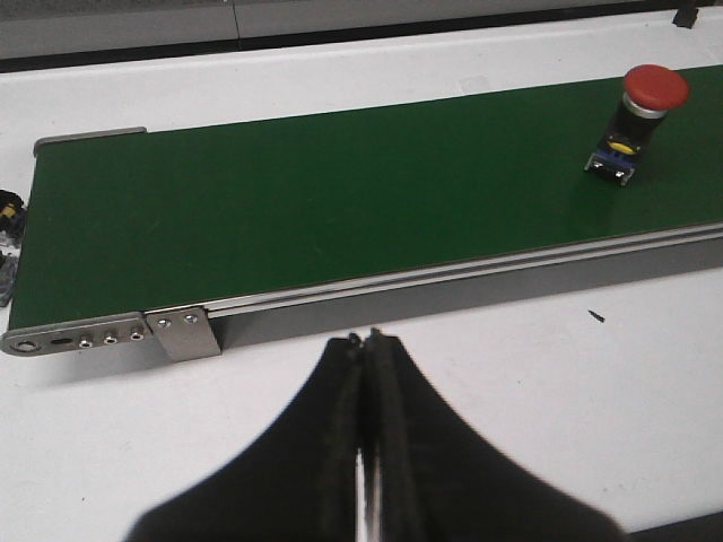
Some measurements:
Operator: For this image, is the camera closer to the spot at (x=374, y=482) or not, when compared with the spot at (x=667, y=436)? Yes or no?
Robot: yes
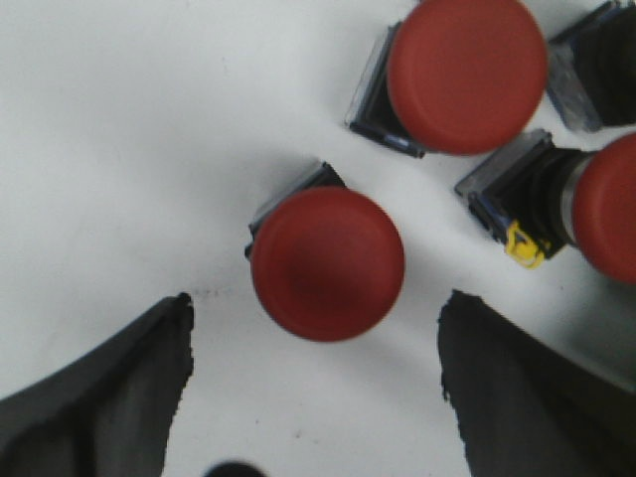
Operator: For this image, is the camera closer to the spot at (x=497, y=104) or not, when compared with the spot at (x=491, y=154)? Yes or no?
Robot: yes
